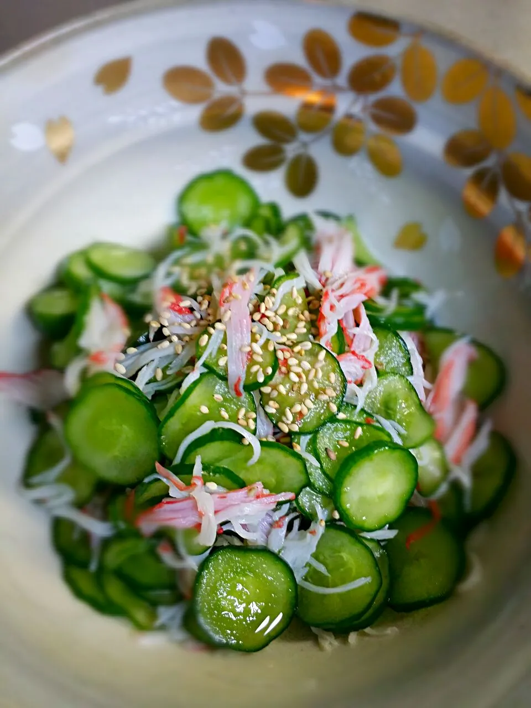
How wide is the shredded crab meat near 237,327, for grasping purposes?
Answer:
approx. 0.6 centimeters
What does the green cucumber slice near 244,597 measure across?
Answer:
approx. 2.5 centimeters
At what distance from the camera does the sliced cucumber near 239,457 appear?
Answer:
approx. 19.0 centimeters
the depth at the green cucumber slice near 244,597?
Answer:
approx. 18.5 centimeters
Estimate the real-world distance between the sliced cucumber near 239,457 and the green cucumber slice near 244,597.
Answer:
approx. 3.3 centimeters
